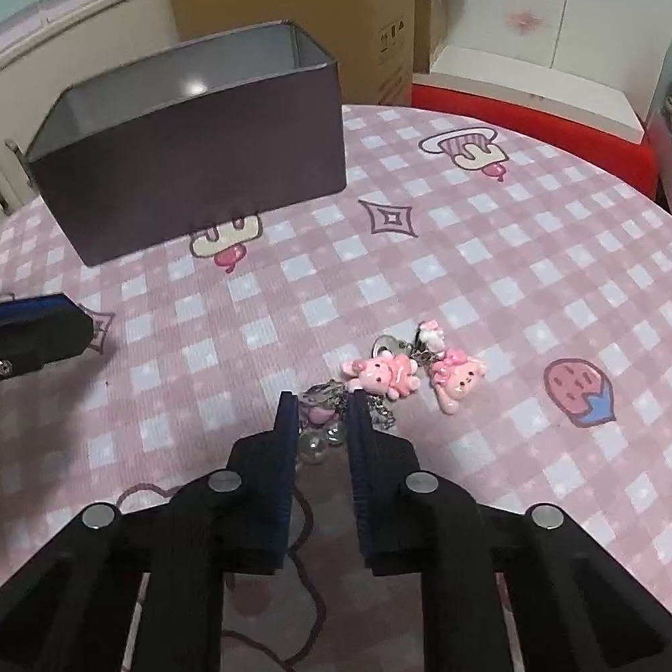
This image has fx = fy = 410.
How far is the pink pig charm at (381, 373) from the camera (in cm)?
13.8
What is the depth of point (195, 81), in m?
0.217
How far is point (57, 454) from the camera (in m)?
0.128
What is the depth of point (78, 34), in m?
0.542
